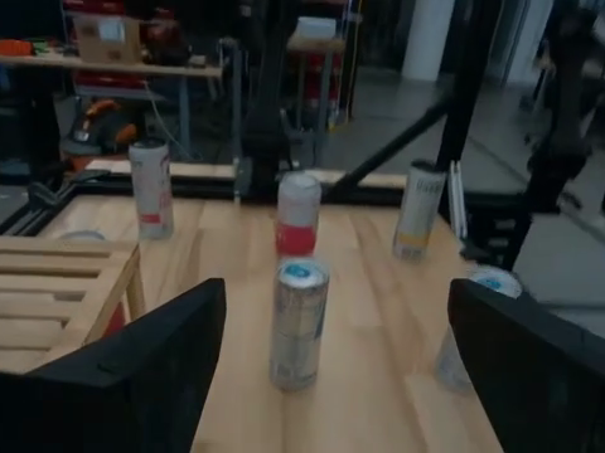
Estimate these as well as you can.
In camera coordinates, the surface at (x=557, y=414) has a depth of 7 centimeters.
Along the camera's viewing axis, the surface at (x=305, y=100) is 377 centimeters out.
From the surface at (x=531, y=329) to the surface at (x=425, y=315) it is 51 centimeters.
The distance from the camera to the surface at (x=489, y=321) is 9 centimeters.
The surface at (x=425, y=315) has a depth from the camera of 56 centimeters.
Of the surface at (x=146, y=33) and the surface at (x=427, y=42), the more distant from the viewpoint is the surface at (x=427, y=42).
Going straight from the surface at (x=557, y=414) to the surface at (x=489, y=321) covers 2 centimeters.
Along the camera's viewing axis, the surface at (x=531, y=329) is 7 centimeters out.
